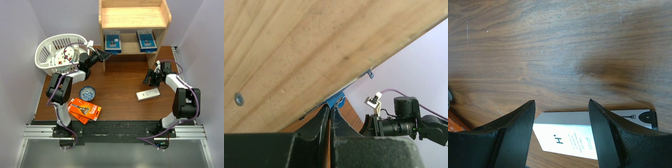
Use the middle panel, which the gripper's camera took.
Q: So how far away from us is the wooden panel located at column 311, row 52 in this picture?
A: roughly 6.9cm
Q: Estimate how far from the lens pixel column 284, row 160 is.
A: roughly 3.0cm
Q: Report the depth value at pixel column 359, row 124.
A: roughly 68.6cm
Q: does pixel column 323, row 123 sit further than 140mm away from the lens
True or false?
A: false
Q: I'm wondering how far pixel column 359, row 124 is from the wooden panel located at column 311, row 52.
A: roughly 66.3cm
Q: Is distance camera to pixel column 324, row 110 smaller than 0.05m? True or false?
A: false
